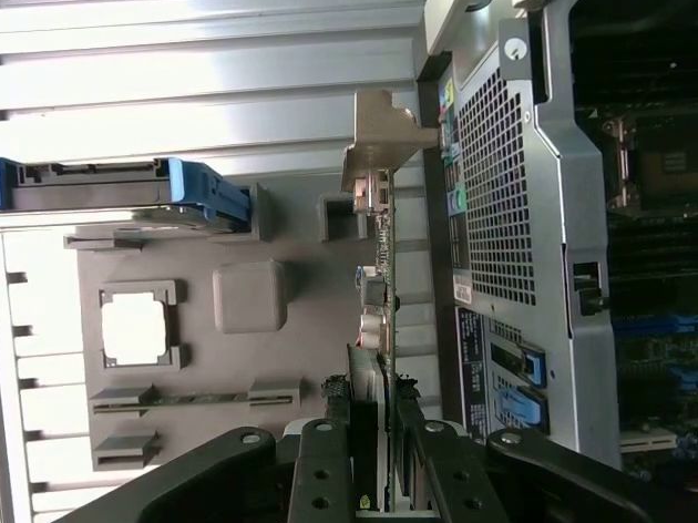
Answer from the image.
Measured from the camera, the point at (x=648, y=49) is 0.308 meters away.
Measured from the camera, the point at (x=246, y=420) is 0.321 meters away.
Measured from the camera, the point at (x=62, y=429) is 0.326 meters away.
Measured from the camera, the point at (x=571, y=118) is 0.174 meters away.
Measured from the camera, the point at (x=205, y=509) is 0.086 meters away.
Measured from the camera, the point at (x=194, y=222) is 0.205 meters away.
